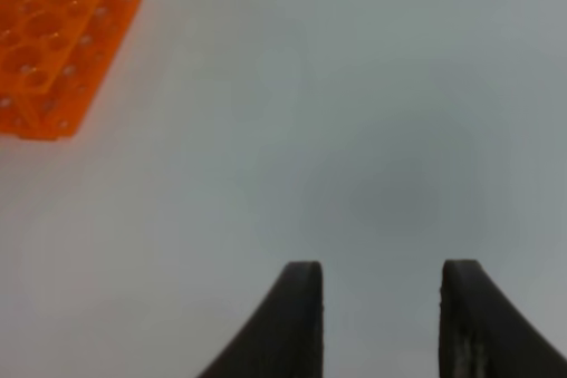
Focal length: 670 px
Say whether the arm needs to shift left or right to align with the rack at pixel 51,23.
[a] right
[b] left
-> b
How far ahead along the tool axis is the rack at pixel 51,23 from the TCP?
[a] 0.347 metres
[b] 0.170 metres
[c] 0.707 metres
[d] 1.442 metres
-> a
